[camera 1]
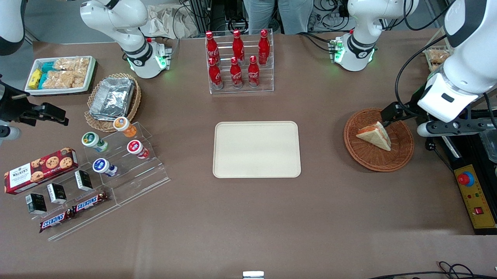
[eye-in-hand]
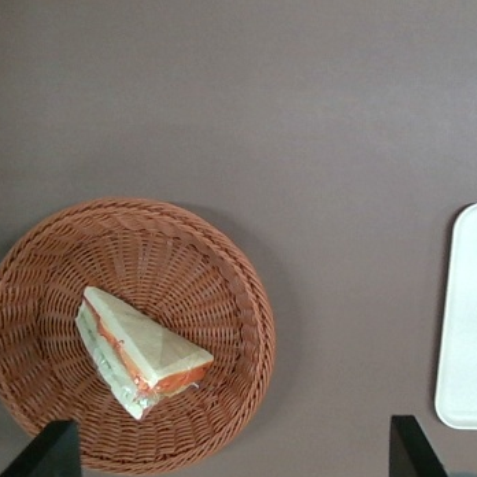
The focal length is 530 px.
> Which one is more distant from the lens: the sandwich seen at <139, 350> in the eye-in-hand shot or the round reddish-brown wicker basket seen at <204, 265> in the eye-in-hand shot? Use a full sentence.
When the sandwich seen at <139, 350> in the eye-in-hand shot and the round reddish-brown wicker basket seen at <204, 265> in the eye-in-hand shot are compared by camera distance, the farther is the round reddish-brown wicker basket.
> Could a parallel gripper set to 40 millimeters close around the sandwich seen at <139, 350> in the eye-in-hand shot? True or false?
False.
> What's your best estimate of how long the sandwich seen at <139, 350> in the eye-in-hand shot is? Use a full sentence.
Taking its longest dimension, the sandwich seen at <139, 350> in the eye-in-hand shot measures about 129 millimeters.
